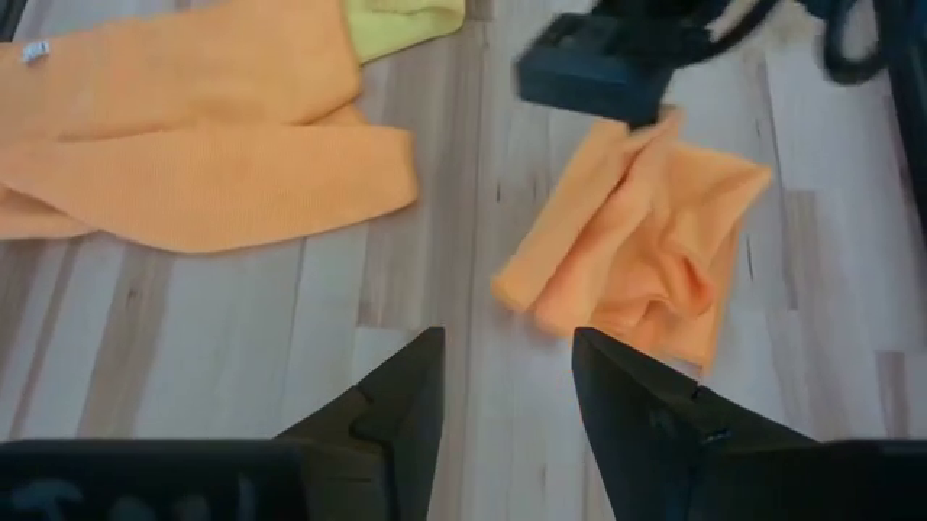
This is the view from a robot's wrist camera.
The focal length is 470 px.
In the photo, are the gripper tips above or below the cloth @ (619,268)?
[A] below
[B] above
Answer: [A]
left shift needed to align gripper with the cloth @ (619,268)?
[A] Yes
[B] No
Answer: [B]
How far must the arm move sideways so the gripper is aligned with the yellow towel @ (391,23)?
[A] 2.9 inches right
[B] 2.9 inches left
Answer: [B]
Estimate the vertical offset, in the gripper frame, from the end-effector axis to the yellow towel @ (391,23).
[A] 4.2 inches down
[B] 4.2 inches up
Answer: [B]
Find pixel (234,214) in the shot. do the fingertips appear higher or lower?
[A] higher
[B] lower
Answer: [B]
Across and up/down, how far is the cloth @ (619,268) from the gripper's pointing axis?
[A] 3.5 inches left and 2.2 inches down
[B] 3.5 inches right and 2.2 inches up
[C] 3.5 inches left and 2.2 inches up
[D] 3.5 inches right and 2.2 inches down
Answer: [D]
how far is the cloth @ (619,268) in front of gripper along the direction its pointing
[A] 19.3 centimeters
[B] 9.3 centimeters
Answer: [A]
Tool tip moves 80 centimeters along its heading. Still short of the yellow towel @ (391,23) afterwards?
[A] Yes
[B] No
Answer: [B]
